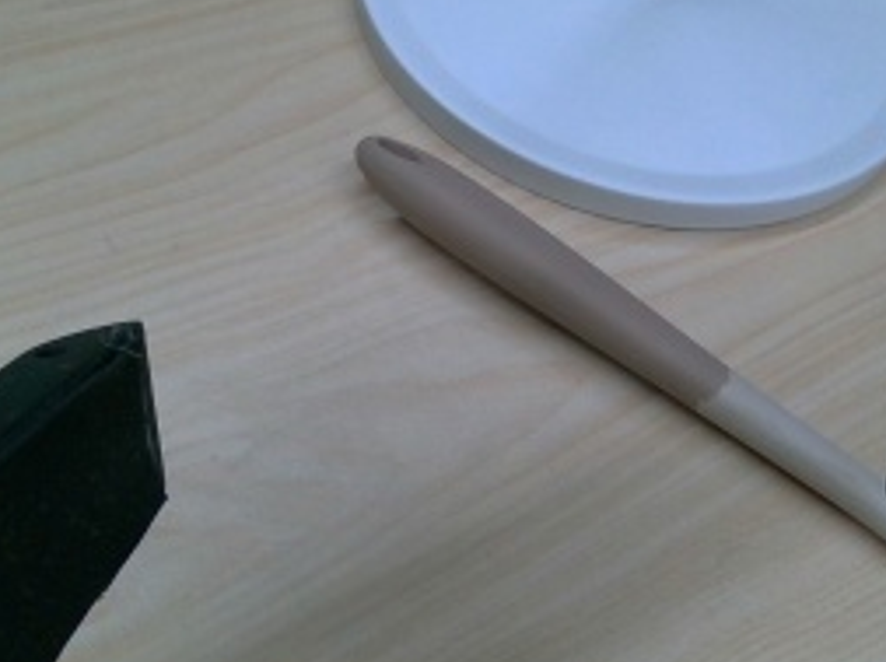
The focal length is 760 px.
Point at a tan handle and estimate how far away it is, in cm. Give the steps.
Position in the image: (555, 281)
Opposite edges: (360, 151), (722, 385)
Size in pixels = √((722 − 360)² + (385 − 151)²) = 431 px
Actual size ≈ 11.5 cm
Distance from the camera = focal length × actual size ÷ size in pixels = 760 × 11.5 ÷ 431 = 20.3 cm
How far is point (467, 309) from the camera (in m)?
0.21
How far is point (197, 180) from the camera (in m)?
0.22
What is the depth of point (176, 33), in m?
0.24
